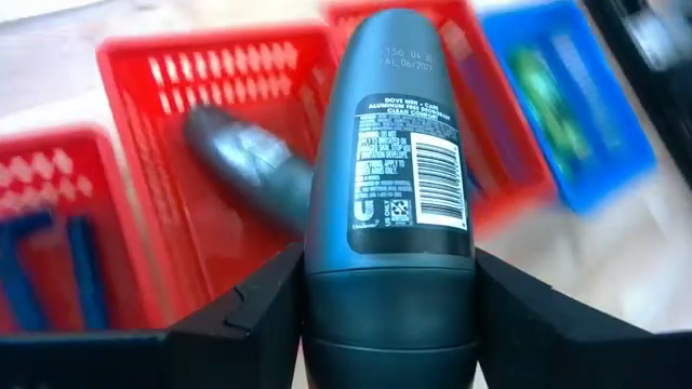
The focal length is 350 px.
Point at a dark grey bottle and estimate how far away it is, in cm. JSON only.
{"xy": [390, 334], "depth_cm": 7.3}
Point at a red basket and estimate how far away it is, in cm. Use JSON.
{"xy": [58, 168], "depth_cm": 17.2}
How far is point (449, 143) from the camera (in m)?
0.092
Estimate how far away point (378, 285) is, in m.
0.075
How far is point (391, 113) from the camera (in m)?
0.089
